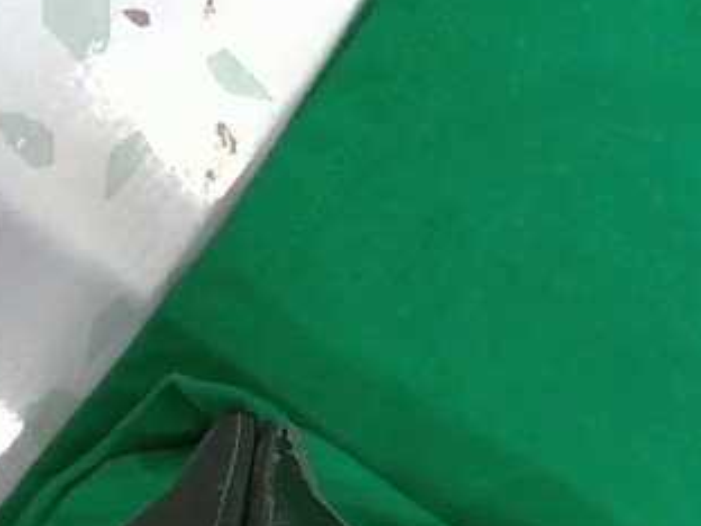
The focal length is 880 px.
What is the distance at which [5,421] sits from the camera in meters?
0.178

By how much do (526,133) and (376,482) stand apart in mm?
91

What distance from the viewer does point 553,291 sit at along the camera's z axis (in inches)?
8.76

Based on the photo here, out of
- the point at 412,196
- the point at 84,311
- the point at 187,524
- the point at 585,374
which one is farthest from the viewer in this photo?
the point at 585,374

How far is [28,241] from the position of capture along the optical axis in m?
0.172

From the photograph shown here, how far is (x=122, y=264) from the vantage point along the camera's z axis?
180 millimetres

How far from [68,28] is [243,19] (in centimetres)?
3.5

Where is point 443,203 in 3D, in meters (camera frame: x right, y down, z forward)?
(0.021, -0.014, 0.205)

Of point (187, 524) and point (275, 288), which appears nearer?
point (187, 524)

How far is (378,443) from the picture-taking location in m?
0.213

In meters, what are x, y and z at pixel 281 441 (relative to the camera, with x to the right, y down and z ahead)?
(-0.010, 0.026, 0.127)

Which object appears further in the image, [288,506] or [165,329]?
[165,329]

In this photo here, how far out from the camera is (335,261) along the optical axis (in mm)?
198

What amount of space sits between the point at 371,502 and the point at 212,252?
0.075 m

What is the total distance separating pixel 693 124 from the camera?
22.7 centimetres

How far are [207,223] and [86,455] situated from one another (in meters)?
0.056

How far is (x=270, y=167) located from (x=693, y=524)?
172 millimetres

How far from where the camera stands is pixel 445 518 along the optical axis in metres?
0.226

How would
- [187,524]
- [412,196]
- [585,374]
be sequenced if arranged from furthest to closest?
1. [585,374]
2. [412,196]
3. [187,524]

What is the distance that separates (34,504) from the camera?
0.182 meters

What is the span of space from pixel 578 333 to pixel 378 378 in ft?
0.185

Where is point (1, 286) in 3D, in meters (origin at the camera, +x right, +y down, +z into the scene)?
(-0.070, 0.005, 0.172)

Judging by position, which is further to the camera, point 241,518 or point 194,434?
point 194,434
